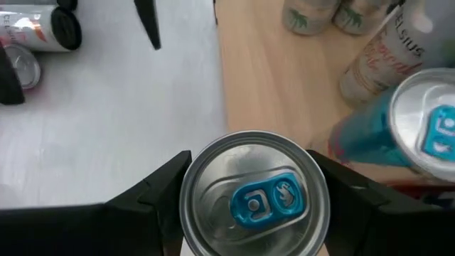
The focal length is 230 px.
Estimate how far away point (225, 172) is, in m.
0.088
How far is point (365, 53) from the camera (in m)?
0.195
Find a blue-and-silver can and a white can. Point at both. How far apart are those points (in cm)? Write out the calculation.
Blue-and-silver can: pixel (254, 202), depth ≈ 8.3 cm
White can: pixel (40, 27), depth ≈ 28.6 cm
Difference across the image ≈ 28.7 cm
Depth difference = 28.6 - 8.3 = 20.3 cm
Distance = √(difference across the image² + depth difference²) = √(28.7² + 20.3²) = 35.2 cm
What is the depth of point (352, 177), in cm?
8.1
